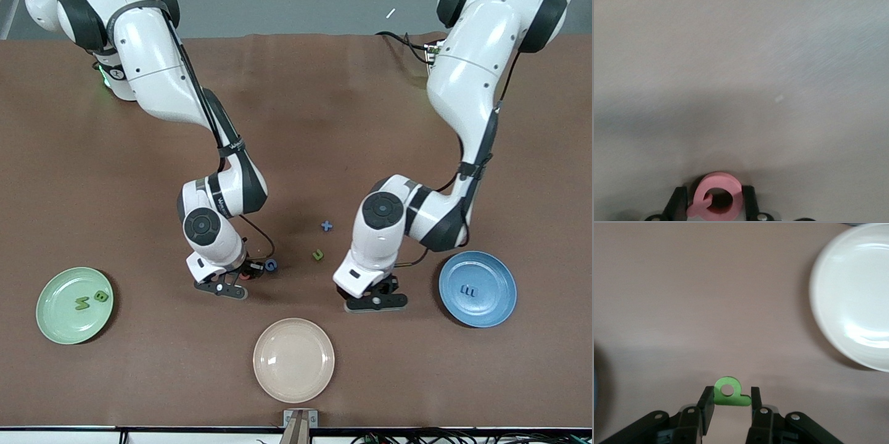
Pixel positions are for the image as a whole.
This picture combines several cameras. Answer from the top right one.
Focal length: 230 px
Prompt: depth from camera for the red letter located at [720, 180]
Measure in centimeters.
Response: 14.2 cm.

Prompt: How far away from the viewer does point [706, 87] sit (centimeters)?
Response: 14.8 cm.

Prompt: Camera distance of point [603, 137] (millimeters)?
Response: 154 mm.

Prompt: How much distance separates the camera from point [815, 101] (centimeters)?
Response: 14.6 cm.

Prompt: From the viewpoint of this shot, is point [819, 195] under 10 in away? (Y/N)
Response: Y.

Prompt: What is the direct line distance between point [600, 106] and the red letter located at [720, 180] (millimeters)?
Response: 94 mm.

